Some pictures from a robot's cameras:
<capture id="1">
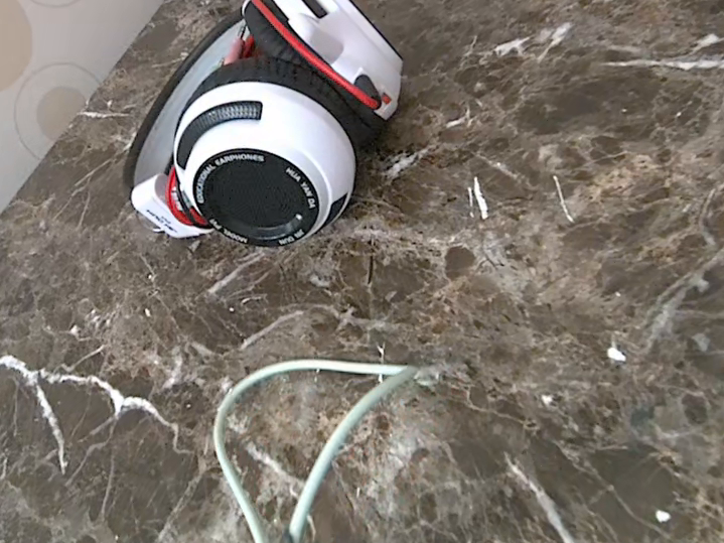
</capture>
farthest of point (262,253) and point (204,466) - Point (262,253).
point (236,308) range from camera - 39.3 cm.
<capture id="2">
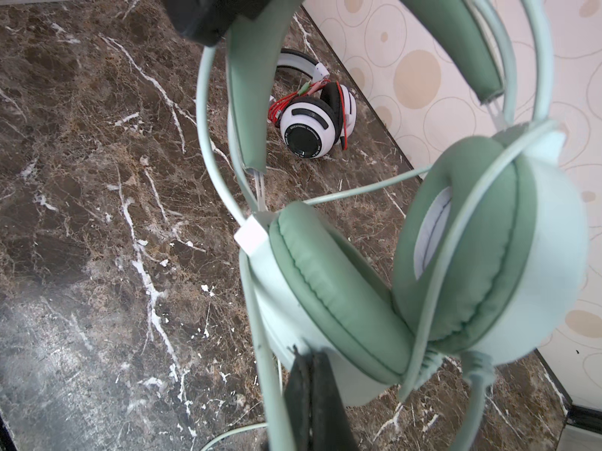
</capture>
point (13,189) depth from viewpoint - 33.0 cm.
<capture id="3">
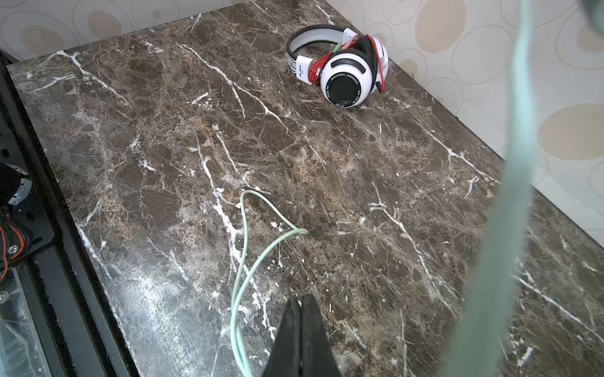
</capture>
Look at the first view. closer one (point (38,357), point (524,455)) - Point (524,455).
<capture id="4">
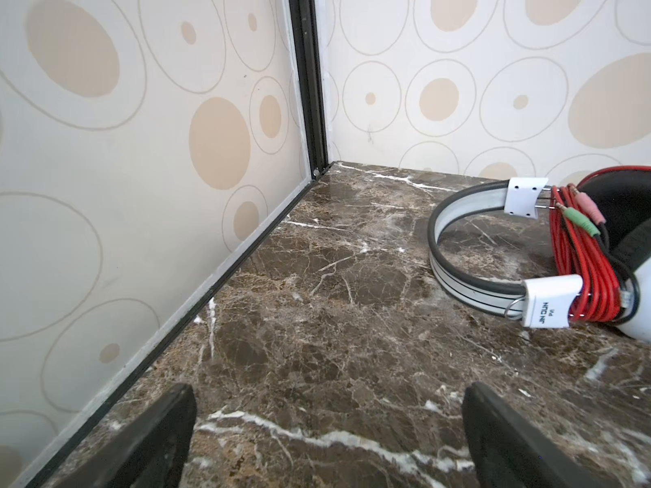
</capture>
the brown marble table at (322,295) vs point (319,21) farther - Point (319,21).
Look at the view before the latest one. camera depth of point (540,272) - 36.9 cm.
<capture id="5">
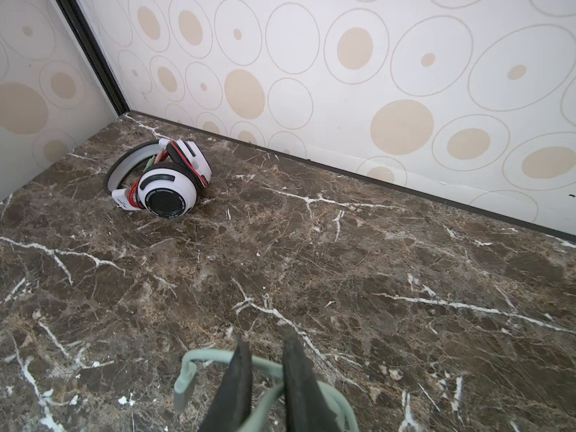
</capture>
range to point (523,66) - 34.9 cm.
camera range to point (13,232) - 42.5 cm.
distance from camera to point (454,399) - 30.9 cm.
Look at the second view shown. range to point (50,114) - 36.8 cm.
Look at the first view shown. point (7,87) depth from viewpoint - 65.7 cm.
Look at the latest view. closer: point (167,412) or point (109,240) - Point (167,412).
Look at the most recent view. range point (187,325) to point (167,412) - 9.3 cm.
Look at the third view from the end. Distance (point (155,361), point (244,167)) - 25.9 cm.
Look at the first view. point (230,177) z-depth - 33.6 cm.
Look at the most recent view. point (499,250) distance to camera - 43.1 cm.
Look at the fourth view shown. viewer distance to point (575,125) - 37.6 cm.
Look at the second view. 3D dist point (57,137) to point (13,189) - 8.1 cm.
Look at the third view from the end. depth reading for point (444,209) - 39.0 cm.
